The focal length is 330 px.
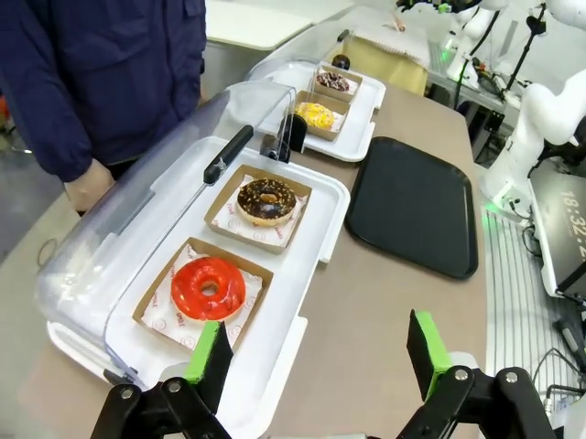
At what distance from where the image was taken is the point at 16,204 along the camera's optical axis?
50.53 inches

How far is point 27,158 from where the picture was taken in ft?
4.874

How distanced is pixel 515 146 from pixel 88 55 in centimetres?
106.2

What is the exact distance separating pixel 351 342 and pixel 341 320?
3.4cm

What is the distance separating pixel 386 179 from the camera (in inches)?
26.03

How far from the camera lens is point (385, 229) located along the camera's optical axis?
1.866 ft

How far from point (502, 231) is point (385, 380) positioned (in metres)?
0.678

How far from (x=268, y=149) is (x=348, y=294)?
28.4cm

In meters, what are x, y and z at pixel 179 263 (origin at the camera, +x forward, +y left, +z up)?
(0.427, 0.152, -0.053)

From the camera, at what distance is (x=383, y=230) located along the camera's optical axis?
22.26 inches

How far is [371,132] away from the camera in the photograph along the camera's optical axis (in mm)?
732

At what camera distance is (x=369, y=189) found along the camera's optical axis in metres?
0.631

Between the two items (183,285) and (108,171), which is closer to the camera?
(183,285)

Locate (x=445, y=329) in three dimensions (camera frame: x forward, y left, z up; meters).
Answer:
(0.455, -0.234, -0.162)

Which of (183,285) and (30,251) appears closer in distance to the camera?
(183,285)

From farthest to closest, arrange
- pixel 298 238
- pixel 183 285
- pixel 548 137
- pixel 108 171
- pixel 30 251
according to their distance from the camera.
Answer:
1. pixel 30 251
2. pixel 548 137
3. pixel 108 171
4. pixel 298 238
5. pixel 183 285

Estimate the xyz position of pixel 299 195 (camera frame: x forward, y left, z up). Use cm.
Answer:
(56.6, -1.2, 5.0)

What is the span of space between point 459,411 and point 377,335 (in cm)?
38.1

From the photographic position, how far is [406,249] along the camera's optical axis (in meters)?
0.547

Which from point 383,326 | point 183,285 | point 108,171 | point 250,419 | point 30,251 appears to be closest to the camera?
point 250,419

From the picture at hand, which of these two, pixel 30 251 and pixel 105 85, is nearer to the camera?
pixel 105 85

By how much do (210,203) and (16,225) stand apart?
1.391 metres

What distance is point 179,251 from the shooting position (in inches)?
16.93
